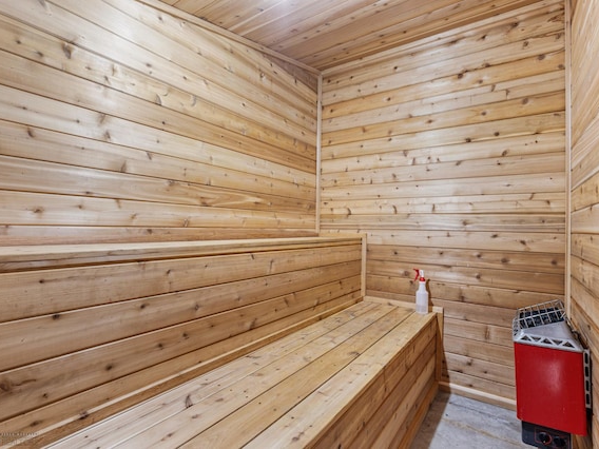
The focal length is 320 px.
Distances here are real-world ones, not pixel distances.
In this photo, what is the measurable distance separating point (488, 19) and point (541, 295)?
1918 millimetres

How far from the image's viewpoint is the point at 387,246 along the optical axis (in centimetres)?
262

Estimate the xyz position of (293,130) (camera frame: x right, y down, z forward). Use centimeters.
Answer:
(-4, -81, 275)

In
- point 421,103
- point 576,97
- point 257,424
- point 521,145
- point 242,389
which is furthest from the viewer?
point 421,103

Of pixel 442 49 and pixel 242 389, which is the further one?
pixel 442 49

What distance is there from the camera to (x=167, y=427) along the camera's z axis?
107 cm

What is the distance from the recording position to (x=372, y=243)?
270 centimetres

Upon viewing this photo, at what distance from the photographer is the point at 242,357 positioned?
5.37 ft

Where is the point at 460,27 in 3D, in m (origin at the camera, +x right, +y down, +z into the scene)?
(1.17, -1.43, 2.25)

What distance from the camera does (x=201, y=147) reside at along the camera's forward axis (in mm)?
2027

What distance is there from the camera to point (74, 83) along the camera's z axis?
4.94 ft

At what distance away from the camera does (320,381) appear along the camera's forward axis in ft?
4.42

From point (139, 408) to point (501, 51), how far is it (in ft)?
9.52

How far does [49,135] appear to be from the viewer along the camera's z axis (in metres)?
1.44

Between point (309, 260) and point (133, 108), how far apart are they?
1338 millimetres

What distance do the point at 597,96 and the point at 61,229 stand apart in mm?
2383

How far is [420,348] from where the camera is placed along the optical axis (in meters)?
2.00

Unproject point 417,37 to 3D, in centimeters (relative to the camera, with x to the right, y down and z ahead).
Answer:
(90, -142, 237)

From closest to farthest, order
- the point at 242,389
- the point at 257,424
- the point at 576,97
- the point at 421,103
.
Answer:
the point at 257,424, the point at 242,389, the point at 576,97, the point at 421,103

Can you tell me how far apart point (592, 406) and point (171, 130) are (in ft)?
8.04

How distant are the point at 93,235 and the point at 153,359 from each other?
682 mm

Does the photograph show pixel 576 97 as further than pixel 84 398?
Yes

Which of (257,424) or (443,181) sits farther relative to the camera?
(443,181)
